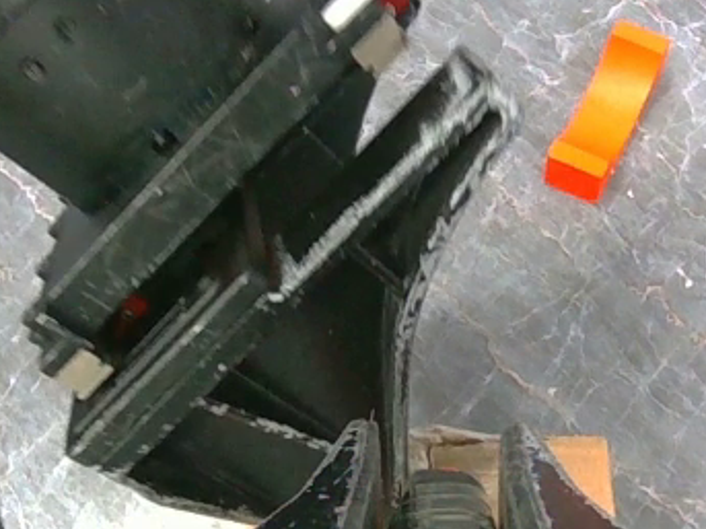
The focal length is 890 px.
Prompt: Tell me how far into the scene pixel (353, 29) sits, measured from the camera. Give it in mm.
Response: 153

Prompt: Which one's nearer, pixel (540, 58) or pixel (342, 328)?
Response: pixel (342, 328)

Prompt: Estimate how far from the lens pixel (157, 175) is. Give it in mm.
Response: 159

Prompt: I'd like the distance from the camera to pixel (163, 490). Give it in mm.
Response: 173

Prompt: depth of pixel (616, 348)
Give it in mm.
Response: 355

